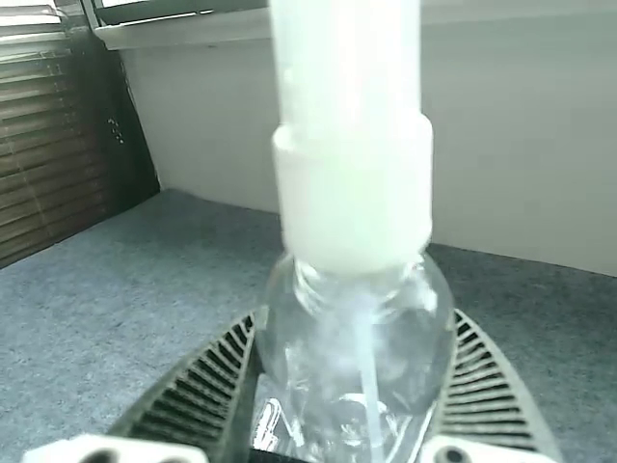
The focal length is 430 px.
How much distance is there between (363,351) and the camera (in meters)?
0.101

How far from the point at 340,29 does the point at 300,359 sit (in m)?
0.074

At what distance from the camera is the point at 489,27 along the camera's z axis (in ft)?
1.272

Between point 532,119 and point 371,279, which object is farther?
point 532,119

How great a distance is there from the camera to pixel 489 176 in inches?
17.94

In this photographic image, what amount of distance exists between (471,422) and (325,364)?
0.035 m

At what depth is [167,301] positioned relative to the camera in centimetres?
49.4

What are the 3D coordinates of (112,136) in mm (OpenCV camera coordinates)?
(-342, -157, 718)

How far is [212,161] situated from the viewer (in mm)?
691

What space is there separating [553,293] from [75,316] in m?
0.506

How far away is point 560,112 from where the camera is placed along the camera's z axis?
392 mm

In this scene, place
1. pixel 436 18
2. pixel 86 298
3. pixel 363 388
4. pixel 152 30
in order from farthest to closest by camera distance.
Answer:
pixel 152 30
pixel 86 298
pixel 436 18
pixel 363 388

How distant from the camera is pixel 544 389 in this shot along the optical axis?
32.8 centimetres

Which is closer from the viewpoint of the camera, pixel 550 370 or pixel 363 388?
pixel 363 388

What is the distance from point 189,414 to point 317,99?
0.065m

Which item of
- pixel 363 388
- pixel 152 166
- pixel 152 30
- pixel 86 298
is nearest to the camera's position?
pixel 363 388

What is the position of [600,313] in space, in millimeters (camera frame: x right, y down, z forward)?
(250, 72, 389)

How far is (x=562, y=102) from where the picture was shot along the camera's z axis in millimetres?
387

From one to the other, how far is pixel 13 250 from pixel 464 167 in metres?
0.640

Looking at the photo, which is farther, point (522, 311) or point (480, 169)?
point (480, 169)

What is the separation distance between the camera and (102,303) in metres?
0.508

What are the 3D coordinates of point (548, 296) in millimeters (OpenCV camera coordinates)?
(218, 62, 416)

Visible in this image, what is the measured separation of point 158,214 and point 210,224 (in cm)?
11.8
